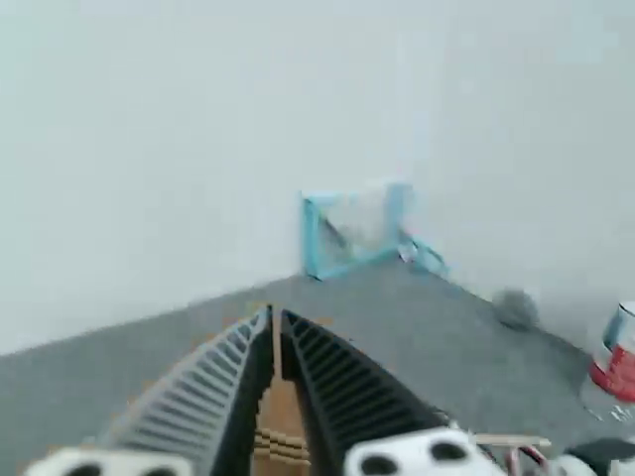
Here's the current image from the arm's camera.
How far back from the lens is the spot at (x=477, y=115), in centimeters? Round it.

66cm

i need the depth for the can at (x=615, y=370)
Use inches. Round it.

18in

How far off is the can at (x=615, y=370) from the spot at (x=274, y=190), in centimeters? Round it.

44cm

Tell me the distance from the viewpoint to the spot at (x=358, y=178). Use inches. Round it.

28in

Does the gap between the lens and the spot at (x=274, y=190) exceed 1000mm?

no

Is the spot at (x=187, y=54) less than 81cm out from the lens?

yes

